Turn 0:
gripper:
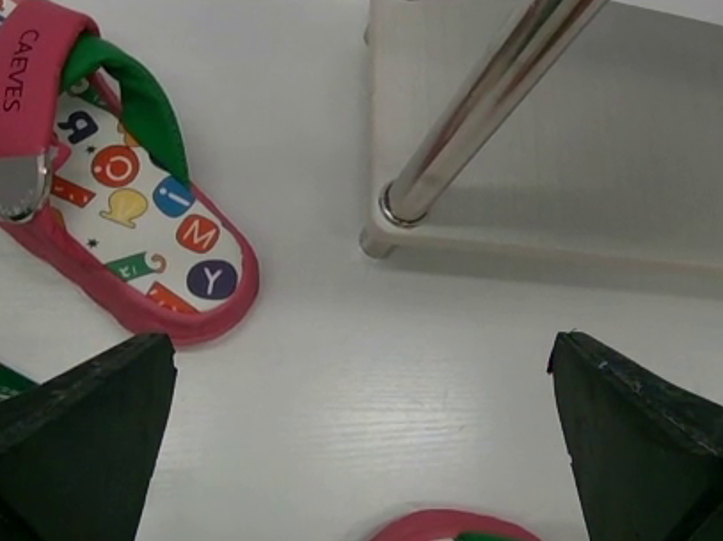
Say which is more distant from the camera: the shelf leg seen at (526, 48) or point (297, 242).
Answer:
point (297, 242)
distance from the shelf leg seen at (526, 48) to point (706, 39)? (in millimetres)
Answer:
approximately 342 mm
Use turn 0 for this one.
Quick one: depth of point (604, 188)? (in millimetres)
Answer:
approximately 440 mm
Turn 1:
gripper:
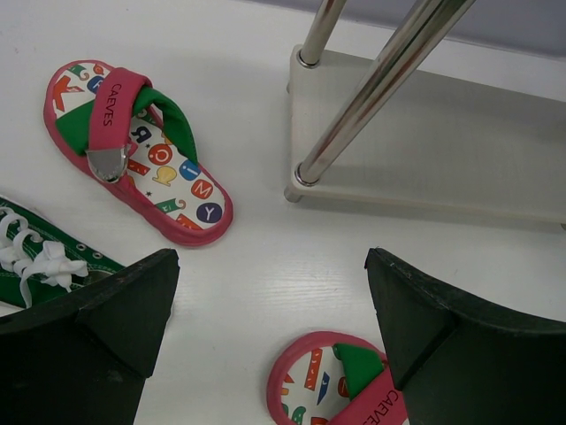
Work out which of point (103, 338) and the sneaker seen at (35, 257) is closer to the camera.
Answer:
point (103, 338)
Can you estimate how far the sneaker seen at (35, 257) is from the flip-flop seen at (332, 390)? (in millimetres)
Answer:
approximately 305 mm
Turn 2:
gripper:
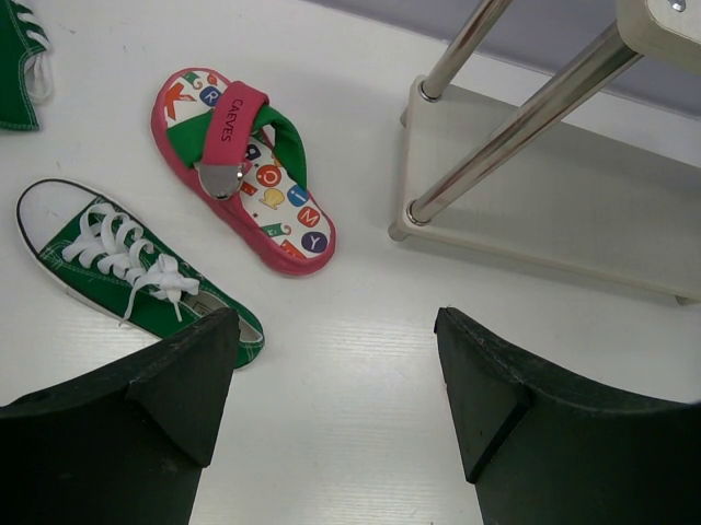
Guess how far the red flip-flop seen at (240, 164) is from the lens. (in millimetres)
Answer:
approximately 400 mm
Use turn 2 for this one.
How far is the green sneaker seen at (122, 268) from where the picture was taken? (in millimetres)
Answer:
approximately 356 mm
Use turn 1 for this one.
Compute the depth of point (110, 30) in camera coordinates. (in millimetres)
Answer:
approximately 447 mm
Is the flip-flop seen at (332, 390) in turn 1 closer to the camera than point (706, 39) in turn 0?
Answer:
yes
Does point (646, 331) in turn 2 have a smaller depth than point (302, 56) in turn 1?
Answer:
no
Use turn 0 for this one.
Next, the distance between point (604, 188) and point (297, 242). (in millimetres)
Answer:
approximately 200 mm
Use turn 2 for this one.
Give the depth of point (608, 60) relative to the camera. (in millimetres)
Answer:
approximately 226 mm
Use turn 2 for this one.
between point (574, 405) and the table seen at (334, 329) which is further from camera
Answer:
the table seen at (334, 329)
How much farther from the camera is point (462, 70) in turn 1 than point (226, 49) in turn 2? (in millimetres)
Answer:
87 mm
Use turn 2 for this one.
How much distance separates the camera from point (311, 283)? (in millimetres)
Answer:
approximately 474 mm
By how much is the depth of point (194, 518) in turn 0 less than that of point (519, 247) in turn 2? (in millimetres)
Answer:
105 mm
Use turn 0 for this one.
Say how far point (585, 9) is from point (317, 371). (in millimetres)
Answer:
approximately 267 mm
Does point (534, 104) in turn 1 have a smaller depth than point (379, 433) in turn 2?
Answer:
no
